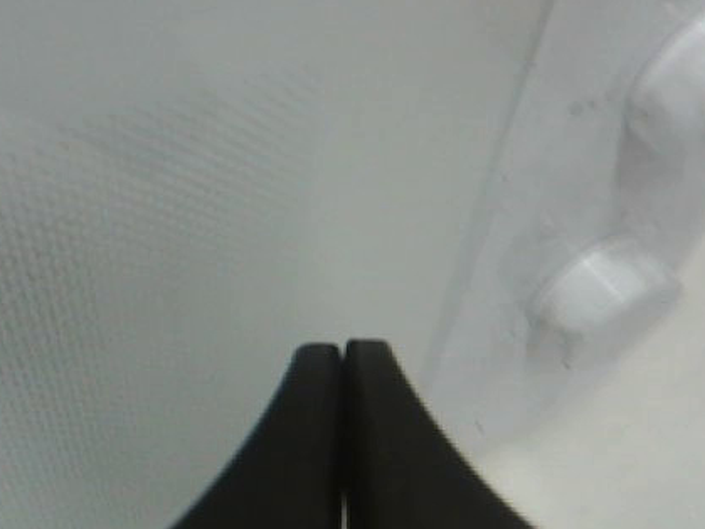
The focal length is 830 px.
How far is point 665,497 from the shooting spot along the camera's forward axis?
29.7 centimetres

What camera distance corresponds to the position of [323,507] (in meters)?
0.081

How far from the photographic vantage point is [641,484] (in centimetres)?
30.0

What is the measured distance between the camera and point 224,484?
8.4cm

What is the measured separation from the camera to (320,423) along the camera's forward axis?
95 millimetres

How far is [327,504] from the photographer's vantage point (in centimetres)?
8.3

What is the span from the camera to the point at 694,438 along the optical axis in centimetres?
31.1

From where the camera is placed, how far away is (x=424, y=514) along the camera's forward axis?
0.078m
